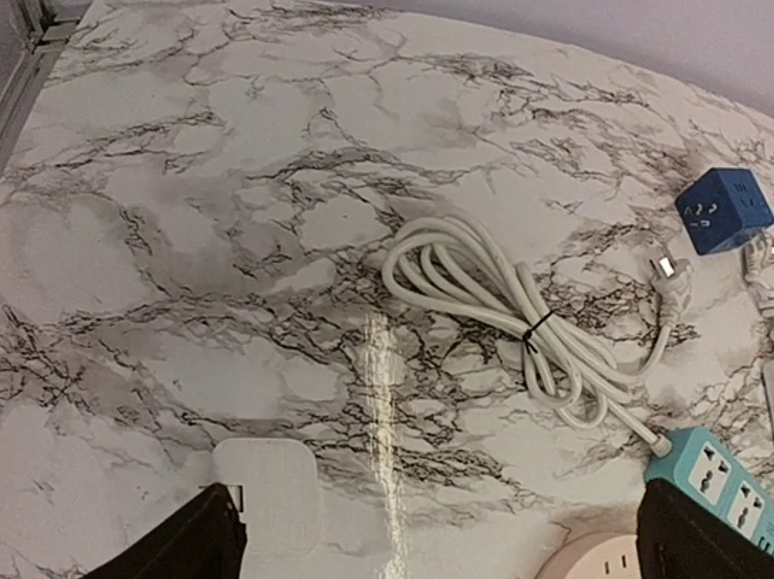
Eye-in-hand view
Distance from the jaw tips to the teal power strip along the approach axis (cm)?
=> ~12.5 centimetres
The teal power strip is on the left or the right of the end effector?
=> right
